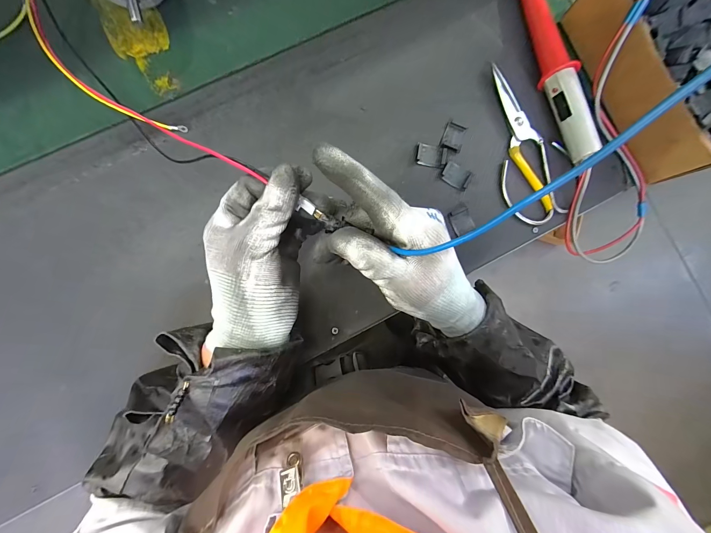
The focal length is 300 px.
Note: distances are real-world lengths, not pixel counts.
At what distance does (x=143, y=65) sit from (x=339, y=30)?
23.7cm

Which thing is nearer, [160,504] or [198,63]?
[160,504]

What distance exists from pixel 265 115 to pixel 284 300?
0.818 feet

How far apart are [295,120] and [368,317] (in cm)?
25.0

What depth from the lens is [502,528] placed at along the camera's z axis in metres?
0.153

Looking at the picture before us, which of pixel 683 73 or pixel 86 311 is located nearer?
pixel 86 311

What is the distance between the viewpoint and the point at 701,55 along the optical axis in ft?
1.221

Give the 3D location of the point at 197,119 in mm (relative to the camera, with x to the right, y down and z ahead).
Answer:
(-185, -173, 356)

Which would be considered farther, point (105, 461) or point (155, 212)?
point (155, 212)

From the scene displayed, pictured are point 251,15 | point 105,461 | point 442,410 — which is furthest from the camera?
point 251,15

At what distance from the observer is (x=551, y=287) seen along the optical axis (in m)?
1.196

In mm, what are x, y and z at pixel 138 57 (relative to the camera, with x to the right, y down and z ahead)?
(-256, -248, 359)

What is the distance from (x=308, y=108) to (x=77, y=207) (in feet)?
0.925

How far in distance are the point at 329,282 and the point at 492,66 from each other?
33.2 cm

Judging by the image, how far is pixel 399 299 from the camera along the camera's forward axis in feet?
0.708

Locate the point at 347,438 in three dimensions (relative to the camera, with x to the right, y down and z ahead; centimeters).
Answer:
(-0.5, 12.4, 21.9)

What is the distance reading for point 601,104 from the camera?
0.364m

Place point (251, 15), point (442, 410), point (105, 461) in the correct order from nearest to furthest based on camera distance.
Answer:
point (442, 410) < point (105, 461) < point (251, 15)

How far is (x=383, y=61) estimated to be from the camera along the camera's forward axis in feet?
1.211

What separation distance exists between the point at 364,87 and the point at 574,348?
120.7 cm

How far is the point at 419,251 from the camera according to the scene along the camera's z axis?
0.202 meters

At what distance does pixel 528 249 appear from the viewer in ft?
4.080

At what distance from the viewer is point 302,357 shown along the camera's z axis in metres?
0.347
